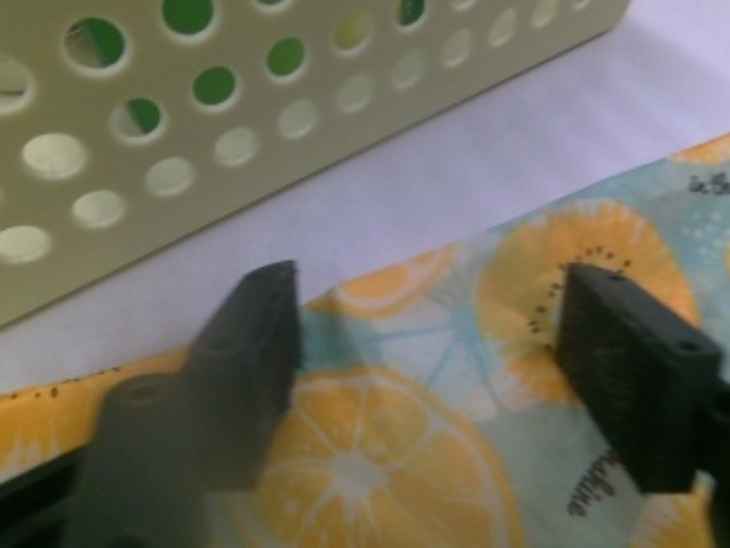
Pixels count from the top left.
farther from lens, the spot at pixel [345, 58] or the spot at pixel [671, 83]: The spot at pixel [671, 83].
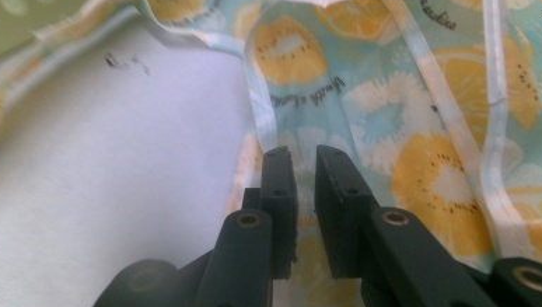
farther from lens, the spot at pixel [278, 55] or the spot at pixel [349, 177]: The spot at pixel [278, 55].
